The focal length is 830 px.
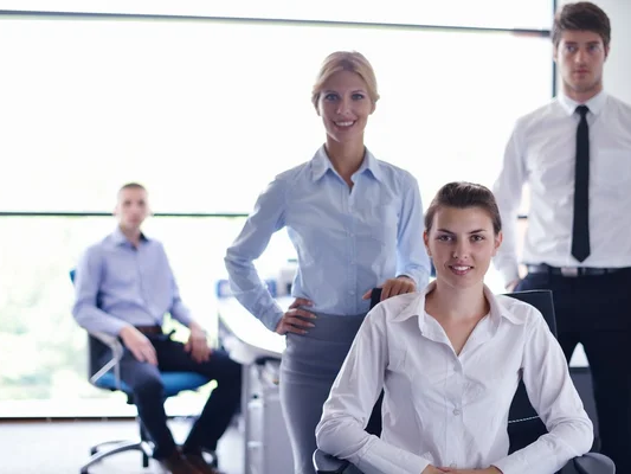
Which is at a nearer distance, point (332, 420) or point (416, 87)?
point (332, 420)

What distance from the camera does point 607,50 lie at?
2.55 metres

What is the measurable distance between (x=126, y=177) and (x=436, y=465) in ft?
11.4

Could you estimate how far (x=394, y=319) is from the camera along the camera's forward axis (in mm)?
1918

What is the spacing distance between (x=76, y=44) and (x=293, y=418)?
3432 millimetres

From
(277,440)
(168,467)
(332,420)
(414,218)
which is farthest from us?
(168,467)

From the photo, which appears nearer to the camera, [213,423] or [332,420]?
[332,420]

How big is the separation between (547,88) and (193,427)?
306cm

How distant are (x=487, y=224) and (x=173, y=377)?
90.5 inches

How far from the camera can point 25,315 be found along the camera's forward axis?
196 inches

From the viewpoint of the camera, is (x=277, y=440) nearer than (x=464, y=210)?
No

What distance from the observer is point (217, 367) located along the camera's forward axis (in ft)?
12.8

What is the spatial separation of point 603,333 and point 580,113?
695 millimetres

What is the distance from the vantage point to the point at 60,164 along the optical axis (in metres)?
4.88

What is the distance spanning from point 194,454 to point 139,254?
1.02 m

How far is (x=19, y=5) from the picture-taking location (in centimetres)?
478

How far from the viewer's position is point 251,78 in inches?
196

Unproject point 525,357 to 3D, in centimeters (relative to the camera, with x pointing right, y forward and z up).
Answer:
(49, 192, -28)

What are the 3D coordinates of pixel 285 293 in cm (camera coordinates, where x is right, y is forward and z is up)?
(-17, 476, -32)

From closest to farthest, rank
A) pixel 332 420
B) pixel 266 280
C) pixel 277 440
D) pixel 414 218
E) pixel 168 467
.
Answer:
pixel 332 420 < pixel 414 218 < pixel 277 440 < pixel 168 467 < pixel 266 280

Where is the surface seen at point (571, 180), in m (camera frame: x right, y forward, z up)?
(0.80, 2.57, 0.18)

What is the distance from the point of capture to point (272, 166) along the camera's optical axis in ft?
16.4

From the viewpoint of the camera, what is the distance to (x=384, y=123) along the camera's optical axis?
5091mm
